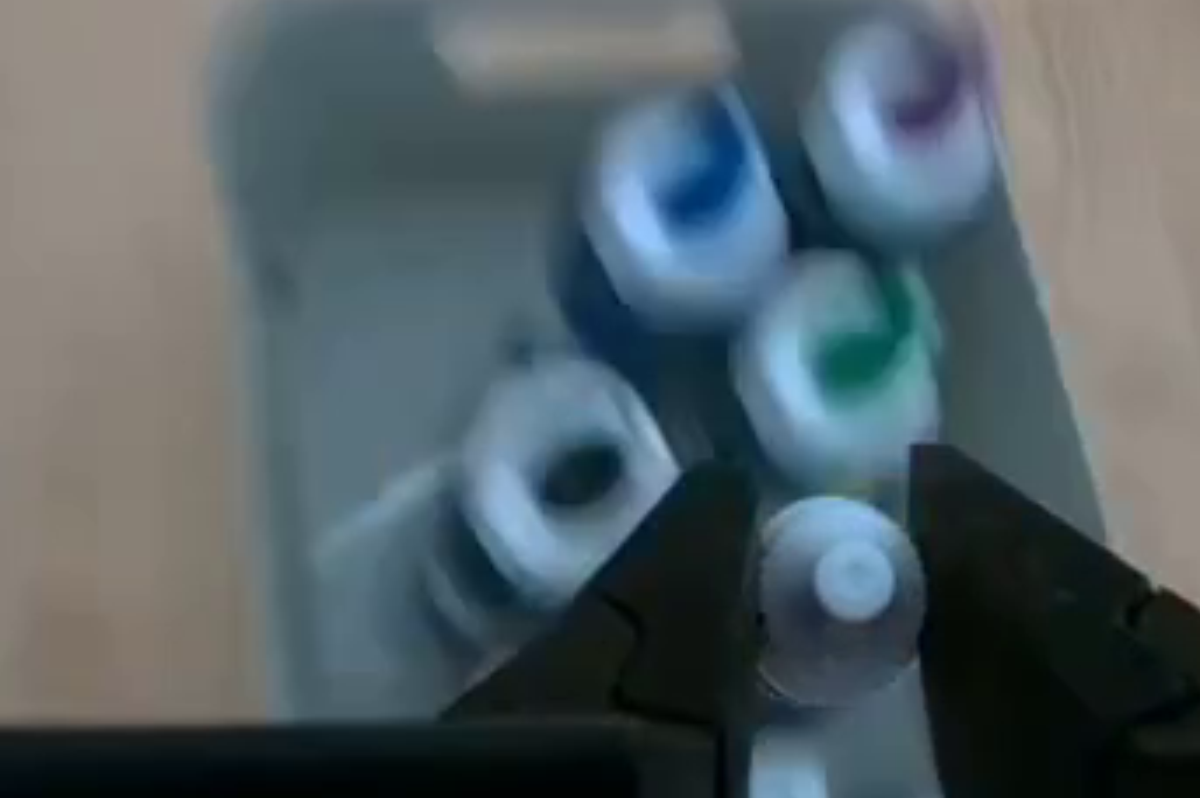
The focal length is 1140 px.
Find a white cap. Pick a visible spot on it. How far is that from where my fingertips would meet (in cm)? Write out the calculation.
Where the fingertips would meet: at (830, 491), depth ≈ 10.9 cm
White cap: at (904, 180), depth ≈ 19.3 cm
Forward = object depth − fingertip depth = 19.3 − 10.9 = 8.4 cm
Right of the fingertips ≈ 2.1 cm
Down from the fingertips ≈ -3.8 cm
Straight-line distance = √(forward² + right² + down²) = √(8.4² + 2.1² + (-3.8)²) = 9.5 cm
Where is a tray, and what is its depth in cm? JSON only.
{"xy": [400, 166], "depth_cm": 26.1}
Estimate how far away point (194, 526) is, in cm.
22.8
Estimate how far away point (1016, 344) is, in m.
0.210
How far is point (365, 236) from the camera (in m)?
0.257
